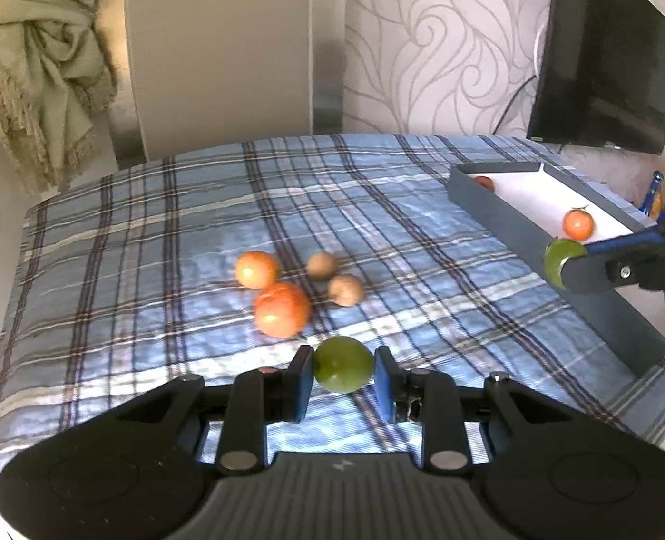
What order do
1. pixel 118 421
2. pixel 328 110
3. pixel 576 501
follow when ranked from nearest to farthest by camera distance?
pixel 576 501
pixel 118 421
pixel 328 110

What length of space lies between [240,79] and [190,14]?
0.468 feet

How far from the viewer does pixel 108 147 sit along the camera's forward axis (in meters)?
0.468

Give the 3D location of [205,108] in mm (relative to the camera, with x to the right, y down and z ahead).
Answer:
(-205, -259, 505)

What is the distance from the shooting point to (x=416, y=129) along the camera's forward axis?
0.703 meters

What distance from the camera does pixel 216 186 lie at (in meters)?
0.411

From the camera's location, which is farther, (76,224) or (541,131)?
(541,131)

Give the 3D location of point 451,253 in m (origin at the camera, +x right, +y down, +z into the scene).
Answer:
(0.111, -0.016, 0.322)

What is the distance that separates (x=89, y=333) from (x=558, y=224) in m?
0.499

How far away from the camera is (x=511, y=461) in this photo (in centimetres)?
5.4

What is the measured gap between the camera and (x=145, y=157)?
513 mm

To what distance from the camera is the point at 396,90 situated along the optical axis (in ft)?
2.085

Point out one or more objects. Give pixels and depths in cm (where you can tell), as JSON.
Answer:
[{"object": "curtain", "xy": [36, 69]}, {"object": "dark TV", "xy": [607, 69], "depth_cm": 61.7}, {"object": "green fruit", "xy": [344, 371], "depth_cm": 13.9}]

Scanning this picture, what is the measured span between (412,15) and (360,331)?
61.7cm

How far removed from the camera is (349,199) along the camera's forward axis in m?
0.399

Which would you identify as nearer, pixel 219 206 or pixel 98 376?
pixel 98 376

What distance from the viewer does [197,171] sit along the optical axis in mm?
414

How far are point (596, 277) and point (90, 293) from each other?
1.224ft
